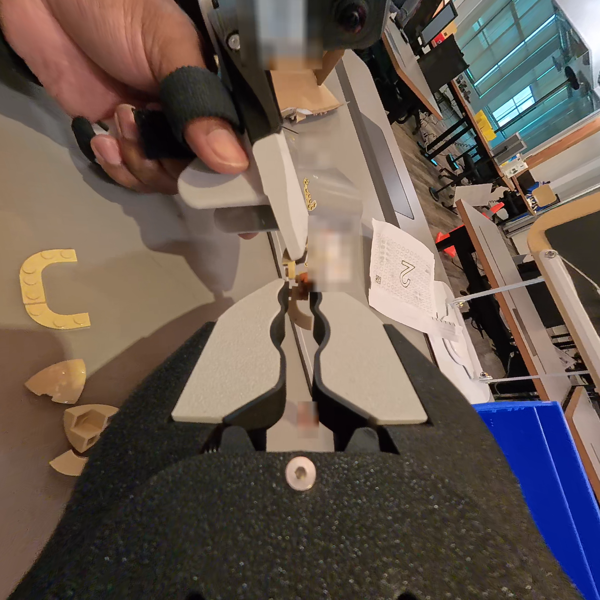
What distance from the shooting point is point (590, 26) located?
4453mm

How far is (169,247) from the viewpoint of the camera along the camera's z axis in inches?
7.47

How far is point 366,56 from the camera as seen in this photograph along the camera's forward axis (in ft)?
7.737

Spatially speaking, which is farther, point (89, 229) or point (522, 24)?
point (522, 24)

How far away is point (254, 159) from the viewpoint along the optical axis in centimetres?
12.0

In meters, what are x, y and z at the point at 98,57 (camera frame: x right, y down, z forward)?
(-0.093, -0.112, 0.116)

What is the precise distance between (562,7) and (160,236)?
325.85 inches

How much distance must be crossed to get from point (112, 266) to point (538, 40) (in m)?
8.177

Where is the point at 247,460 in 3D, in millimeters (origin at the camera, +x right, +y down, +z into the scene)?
(-11, 33, 51)

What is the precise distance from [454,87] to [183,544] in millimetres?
5414

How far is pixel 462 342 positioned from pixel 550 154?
6972 millimetres

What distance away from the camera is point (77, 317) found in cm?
14.1

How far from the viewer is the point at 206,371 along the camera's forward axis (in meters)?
0.075

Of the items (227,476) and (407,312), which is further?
(407,312)

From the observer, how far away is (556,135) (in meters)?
4.994

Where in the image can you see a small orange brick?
(303,285)

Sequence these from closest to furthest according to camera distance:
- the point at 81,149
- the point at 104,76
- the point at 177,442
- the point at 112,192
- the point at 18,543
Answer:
the point at 177,442, the point at 18,543, the point at 104,76, the point at 81,149, the point at 112,192

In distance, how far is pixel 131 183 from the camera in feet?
0.521
